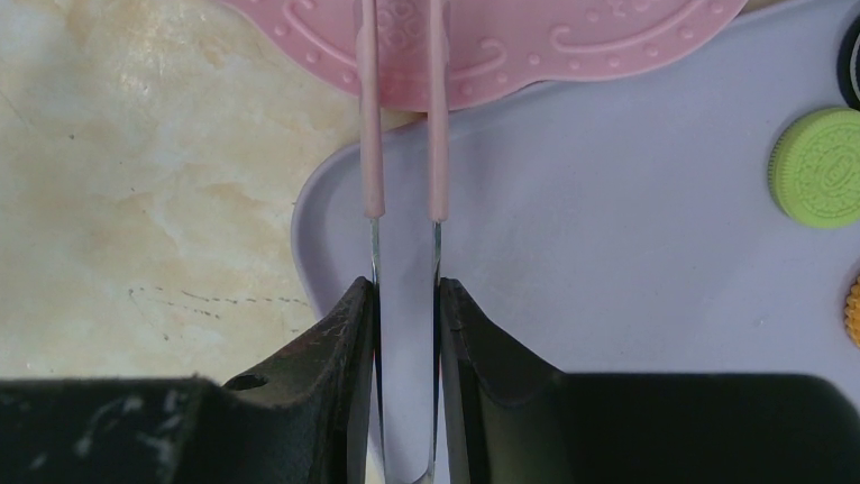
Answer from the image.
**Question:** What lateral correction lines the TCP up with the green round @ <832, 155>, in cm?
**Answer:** My estimate is 15.5 cm right.

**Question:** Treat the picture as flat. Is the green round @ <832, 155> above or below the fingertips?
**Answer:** The green round @ <832, 155> appears above the fingertips in the picture.

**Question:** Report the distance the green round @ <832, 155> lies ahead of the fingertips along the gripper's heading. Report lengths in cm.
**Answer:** 5.2 cm along the approach axis.

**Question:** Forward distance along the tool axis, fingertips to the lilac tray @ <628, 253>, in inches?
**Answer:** Close to 1.2 in.

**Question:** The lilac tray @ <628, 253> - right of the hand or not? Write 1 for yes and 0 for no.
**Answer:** 1

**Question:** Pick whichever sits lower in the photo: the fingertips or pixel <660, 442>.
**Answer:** In the photo, pixel <660, 442> appears lower than the fingertips.

